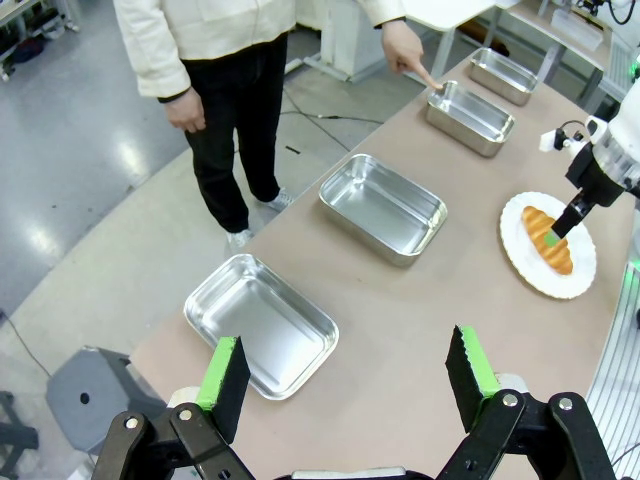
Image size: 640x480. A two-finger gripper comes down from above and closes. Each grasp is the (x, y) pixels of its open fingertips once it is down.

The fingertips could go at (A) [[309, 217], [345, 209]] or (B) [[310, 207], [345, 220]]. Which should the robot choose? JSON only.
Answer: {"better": "A", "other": "slips"}

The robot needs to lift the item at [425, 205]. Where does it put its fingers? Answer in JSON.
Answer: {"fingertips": [[314, 223], [346, 208]]}

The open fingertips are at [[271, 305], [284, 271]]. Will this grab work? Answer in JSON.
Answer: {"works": true}

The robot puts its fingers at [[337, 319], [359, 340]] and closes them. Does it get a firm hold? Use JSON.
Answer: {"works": false, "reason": "slips"}

